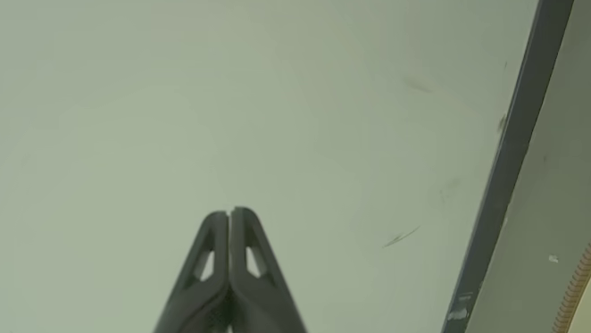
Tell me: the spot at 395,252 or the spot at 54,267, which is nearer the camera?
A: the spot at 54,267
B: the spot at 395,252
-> A
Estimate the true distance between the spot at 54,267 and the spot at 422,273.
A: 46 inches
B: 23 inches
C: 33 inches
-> B
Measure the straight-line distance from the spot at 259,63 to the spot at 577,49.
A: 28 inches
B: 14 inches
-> B
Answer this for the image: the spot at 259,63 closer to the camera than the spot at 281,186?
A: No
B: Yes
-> B
